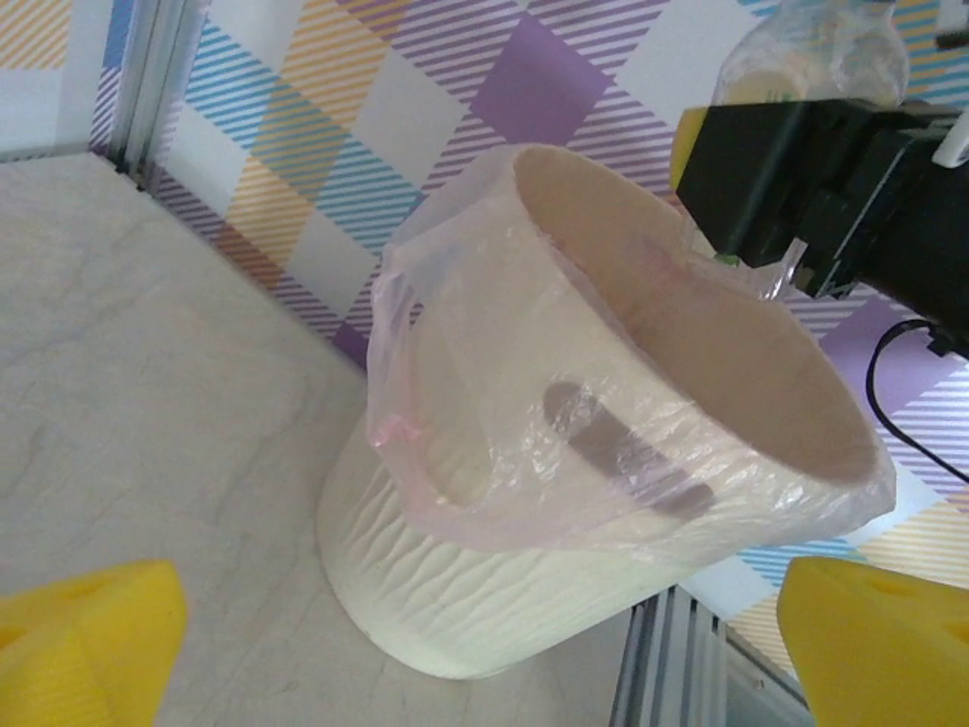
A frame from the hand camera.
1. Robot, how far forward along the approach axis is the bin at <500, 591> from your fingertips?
Approx. 7.0 in.
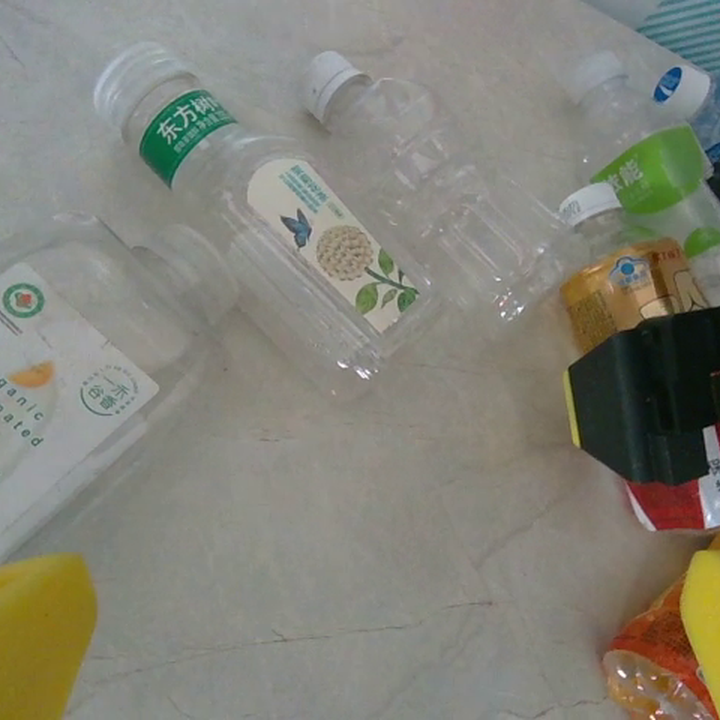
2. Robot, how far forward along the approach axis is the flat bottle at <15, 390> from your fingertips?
Approx. 3.4 in.
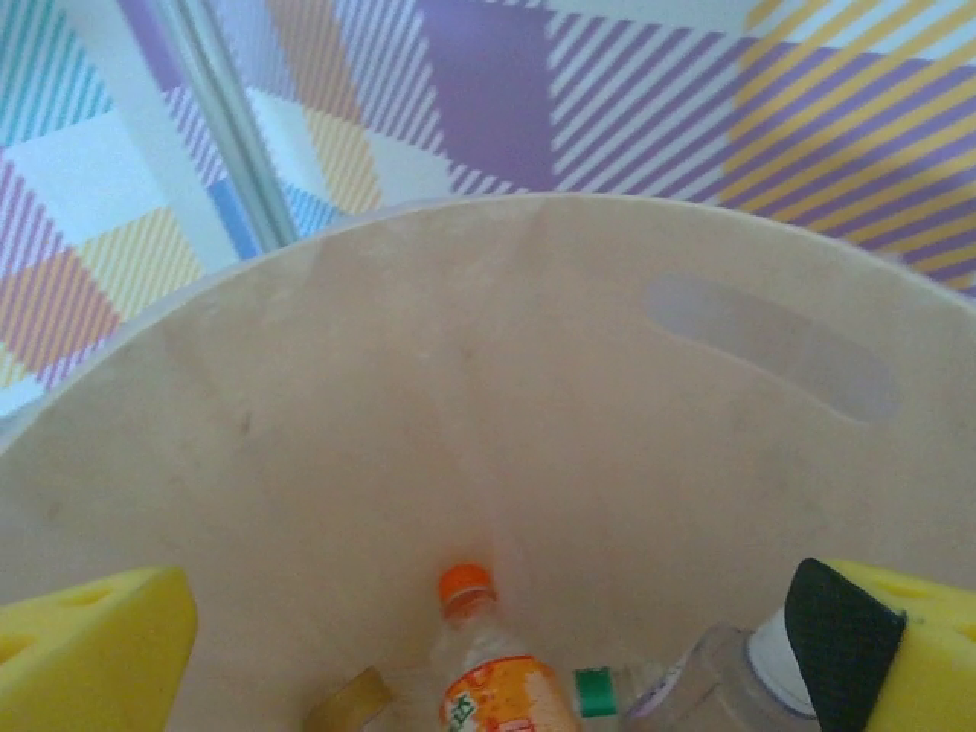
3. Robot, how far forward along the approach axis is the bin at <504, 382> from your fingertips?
Approx. 6.2 in.
